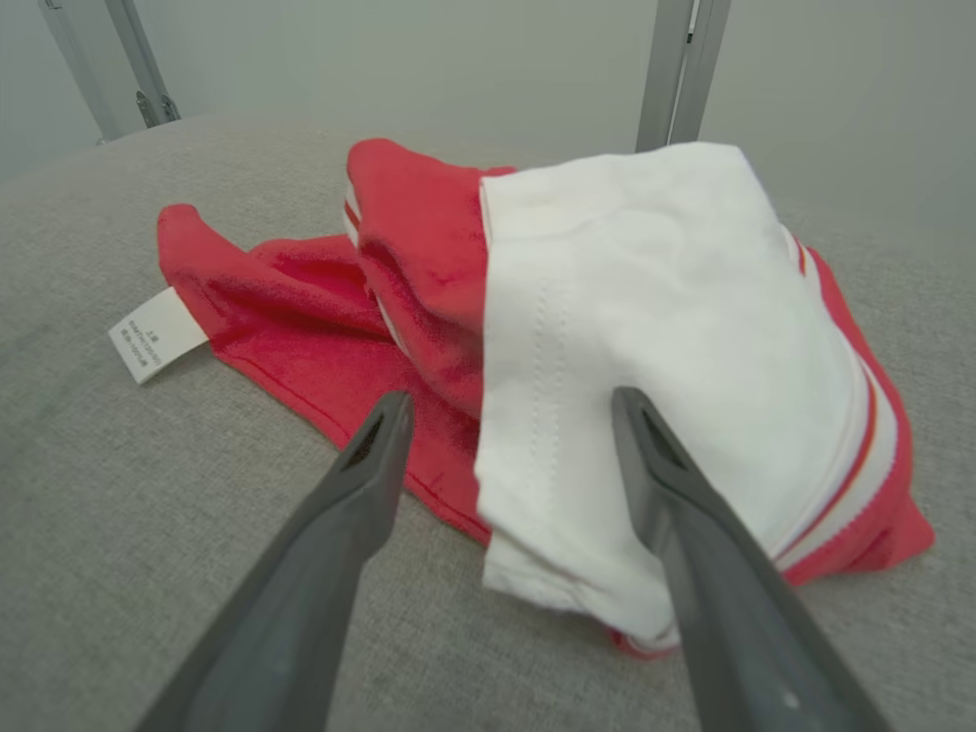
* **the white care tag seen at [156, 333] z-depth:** 19.5 cm
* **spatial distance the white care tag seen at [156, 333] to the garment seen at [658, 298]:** 18.8 cm
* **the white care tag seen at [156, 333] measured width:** 3.1 cm
